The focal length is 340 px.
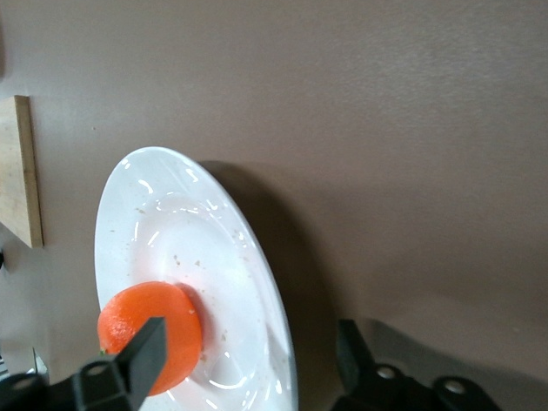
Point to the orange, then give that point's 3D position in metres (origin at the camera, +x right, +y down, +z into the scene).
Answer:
[136, 319], at (-0.083, 0.068, 0.201)

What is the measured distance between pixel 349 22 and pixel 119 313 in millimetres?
200

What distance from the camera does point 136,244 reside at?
0.848 feet

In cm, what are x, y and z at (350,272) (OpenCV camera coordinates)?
(3.6, 3.1, 15.6)

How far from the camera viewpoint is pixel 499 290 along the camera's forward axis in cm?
11.6

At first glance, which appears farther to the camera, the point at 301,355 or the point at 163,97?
the point at 163,97

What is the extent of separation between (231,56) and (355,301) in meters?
0.150

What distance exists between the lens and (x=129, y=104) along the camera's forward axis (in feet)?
0.936

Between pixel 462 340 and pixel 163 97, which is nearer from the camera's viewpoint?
pixel 462 340

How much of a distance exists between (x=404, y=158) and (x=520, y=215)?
0.145ft

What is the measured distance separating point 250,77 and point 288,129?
4.1 cm

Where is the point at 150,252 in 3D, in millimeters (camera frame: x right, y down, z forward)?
(-93, 36, 253)

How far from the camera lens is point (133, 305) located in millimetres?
206

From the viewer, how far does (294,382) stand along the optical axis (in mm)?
147

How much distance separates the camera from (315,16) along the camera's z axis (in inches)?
6.04

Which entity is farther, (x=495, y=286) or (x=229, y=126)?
(x=229, y=126)

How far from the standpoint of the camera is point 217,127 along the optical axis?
20.9 cm

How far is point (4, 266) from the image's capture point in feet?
2.712
